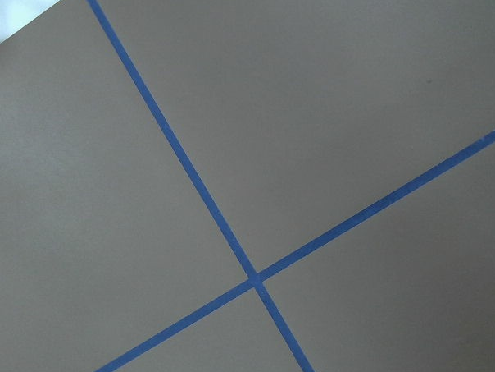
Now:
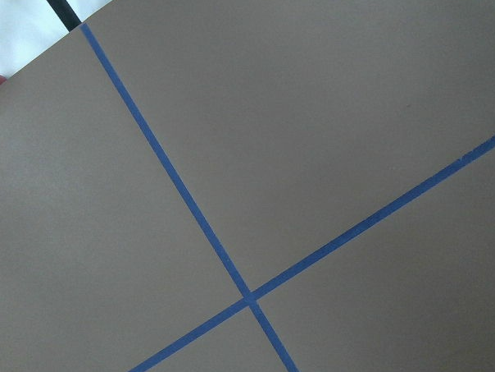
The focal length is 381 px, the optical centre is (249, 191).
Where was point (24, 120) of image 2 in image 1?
[18, 86]
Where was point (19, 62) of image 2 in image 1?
[13, 26]
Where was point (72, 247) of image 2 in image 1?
[69, 222]
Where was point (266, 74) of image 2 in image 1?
[279, 43]
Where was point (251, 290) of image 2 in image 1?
[257, 271]
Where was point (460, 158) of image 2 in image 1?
[483, 138]
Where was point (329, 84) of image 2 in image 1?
[346, 55]
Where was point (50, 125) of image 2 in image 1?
[46, 92]
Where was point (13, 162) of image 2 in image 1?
[7, 131]
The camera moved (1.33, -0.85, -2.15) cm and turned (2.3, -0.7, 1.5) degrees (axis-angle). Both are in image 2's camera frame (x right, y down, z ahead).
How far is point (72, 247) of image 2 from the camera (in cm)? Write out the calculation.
Same point in image 1: (69, 222)
Lens distortion: small
Corrected for the turn = (69, 222) rotated by (-2.3, 0.7, -1.5) degrees = (75, 242)
Shift in y = 242 - 247 = -5 px, too small to triangulate
Depth ≈ 45.0 cm
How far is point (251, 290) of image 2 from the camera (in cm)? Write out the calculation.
Same point in image 1: (257, 271)
Lens distortion: small
Corrected for the turn = (257, 271) rotated by (-2.3, 0.7, -1.5) degrees = (264, 287)
Shift in x = 264 - 251 = 13 px
Pixels from centre = 264 - 249 = 15 px
Depth = (focal length × move right - pixels from centre × move ahead) / shift = (381 × 1.33 - 15 × (-2.15)) / 13 = (506.73 - (-32.25)) / 13 = 538.98 / 13 = 41.5 cm
